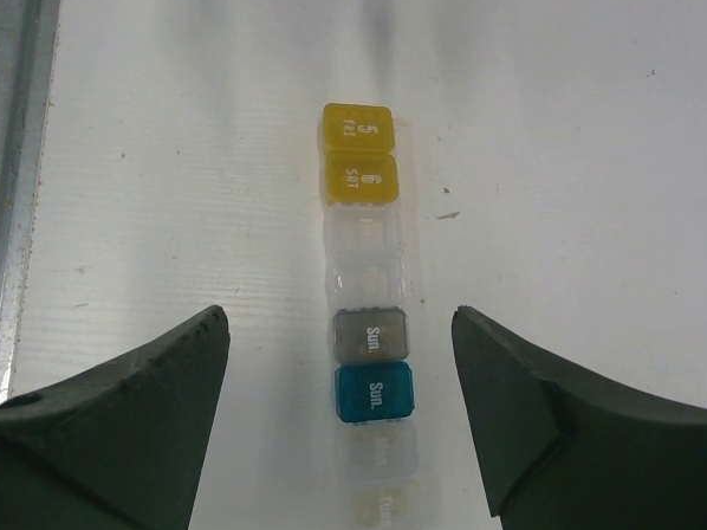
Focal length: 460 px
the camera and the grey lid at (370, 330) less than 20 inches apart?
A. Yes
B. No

A.

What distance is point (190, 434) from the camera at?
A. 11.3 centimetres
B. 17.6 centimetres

A.

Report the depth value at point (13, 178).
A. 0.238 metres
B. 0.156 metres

A.

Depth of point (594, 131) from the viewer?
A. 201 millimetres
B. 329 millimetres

B.

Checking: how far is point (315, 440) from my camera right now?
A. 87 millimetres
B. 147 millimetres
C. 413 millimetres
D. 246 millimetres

D.

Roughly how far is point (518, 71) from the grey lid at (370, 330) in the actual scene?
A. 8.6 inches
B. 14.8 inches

A.

